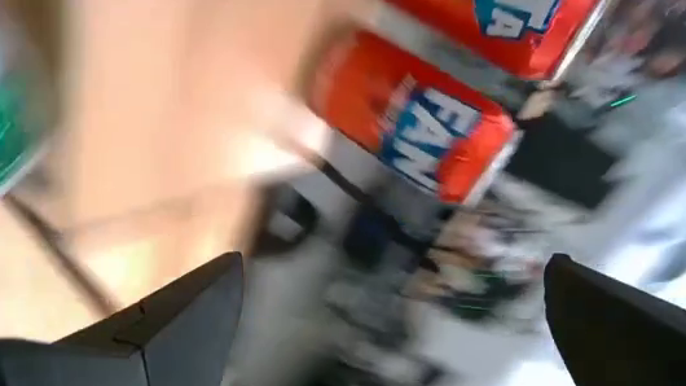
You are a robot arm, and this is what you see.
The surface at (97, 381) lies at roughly 5.3 cm from the camera.
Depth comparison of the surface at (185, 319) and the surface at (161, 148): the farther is the surface at (161, 148).
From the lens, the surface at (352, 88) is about 23.9 cm away.
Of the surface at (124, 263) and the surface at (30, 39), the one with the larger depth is the surface at (124, 263).
